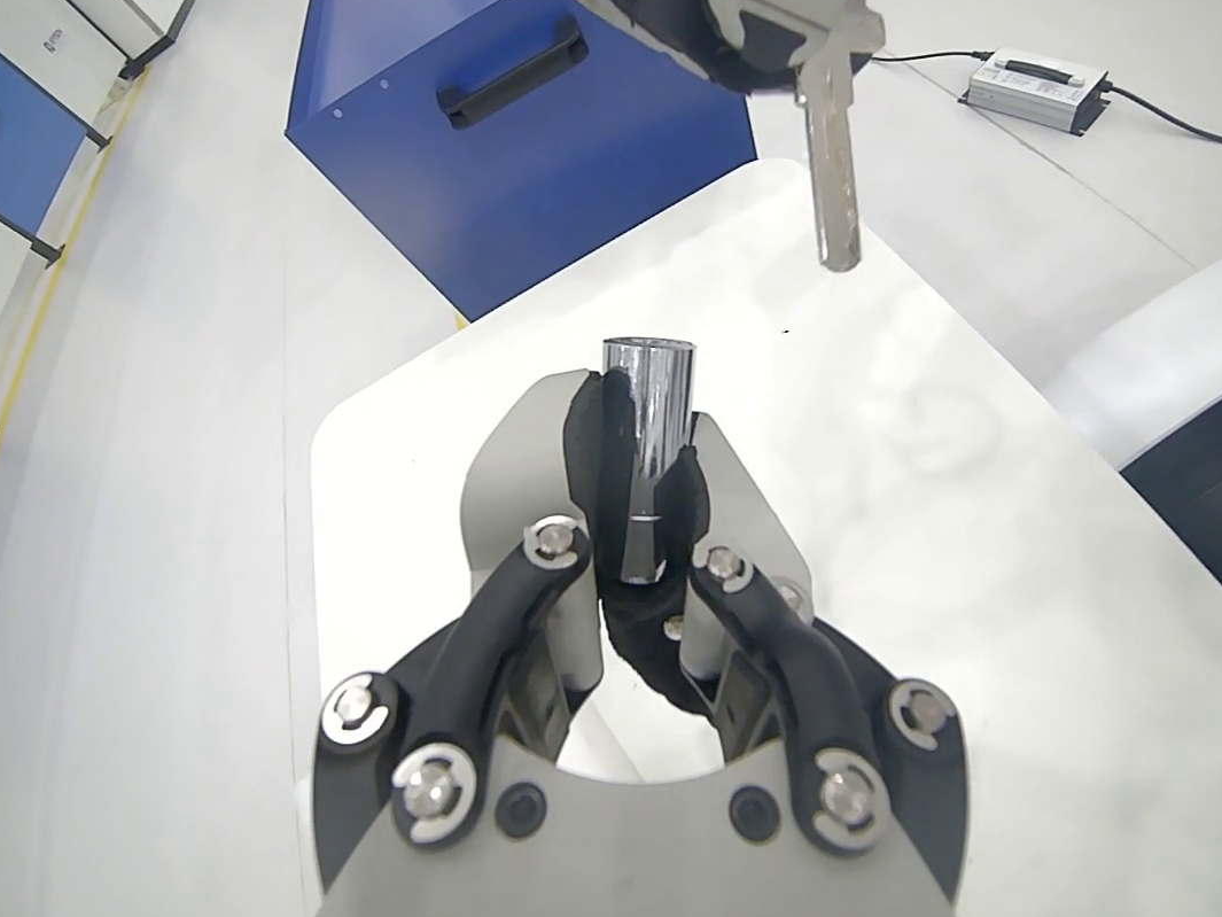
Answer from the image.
Judging from the image, the grey power box at (1040, 88) is about 29 cm long.
Comparing how far the grey power box at (1040, 88) and the silver key at (834, 165) are from the camera, the nearer is the silver key.
When the lock at (653, 453) and the blue cabinet at (490, 96) are compared by camera distance, the farther is the blue cabinet.
